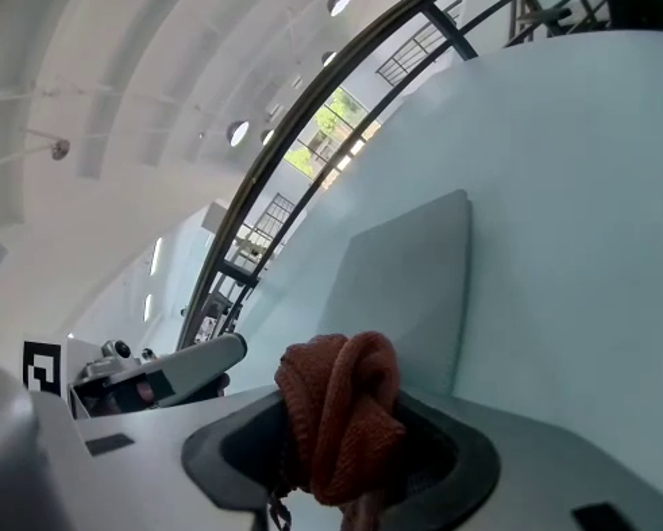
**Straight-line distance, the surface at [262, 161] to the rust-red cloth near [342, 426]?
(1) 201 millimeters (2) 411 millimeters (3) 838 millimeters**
(3)

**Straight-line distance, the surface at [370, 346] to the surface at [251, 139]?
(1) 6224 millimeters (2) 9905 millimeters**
(1)

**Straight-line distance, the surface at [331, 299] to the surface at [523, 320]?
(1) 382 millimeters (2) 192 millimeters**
(2)

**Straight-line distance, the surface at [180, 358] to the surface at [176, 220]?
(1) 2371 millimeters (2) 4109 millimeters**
(2)

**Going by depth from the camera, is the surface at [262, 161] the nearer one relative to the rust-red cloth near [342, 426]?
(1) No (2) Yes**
(1)

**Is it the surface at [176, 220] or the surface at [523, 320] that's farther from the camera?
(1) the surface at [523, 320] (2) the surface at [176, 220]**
(2)

